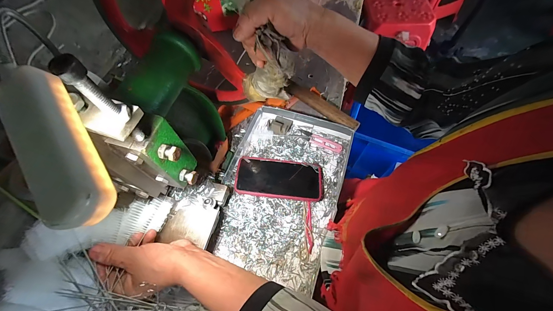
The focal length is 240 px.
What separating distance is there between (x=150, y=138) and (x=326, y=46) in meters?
0.234

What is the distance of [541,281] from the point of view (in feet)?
0.439

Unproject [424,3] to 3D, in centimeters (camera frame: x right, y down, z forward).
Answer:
(65.6, -67.3, 104.9)

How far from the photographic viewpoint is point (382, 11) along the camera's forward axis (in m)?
1.021

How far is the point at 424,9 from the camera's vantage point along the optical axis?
1.029 meters

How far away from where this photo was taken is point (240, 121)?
1.778ft

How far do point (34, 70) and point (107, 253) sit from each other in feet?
0.832

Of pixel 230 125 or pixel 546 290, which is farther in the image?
pixel 230 125

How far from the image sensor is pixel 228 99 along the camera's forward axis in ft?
1.366

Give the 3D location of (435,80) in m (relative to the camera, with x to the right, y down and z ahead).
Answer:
(0.203, -0.096, 0.302)

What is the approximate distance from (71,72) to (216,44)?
8.82 inches

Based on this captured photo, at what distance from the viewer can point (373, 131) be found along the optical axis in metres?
0.740

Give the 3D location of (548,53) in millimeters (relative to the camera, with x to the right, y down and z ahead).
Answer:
(239, -89, 208)

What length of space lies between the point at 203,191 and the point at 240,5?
0.898 ft

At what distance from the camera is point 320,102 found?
1.723ft

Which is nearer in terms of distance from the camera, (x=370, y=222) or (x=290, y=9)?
(x=290, y=9)

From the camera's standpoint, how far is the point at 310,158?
489 mm

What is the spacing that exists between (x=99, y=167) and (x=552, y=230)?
251 millimetres

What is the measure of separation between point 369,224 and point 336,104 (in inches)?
13.26

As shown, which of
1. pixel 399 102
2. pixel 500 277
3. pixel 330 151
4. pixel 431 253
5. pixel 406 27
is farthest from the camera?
pixel 406 27

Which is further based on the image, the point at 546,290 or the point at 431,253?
the point at 431,253

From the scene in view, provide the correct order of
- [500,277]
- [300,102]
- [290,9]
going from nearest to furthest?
[500,277], [290,9], [300,102]

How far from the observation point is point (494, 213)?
158mm
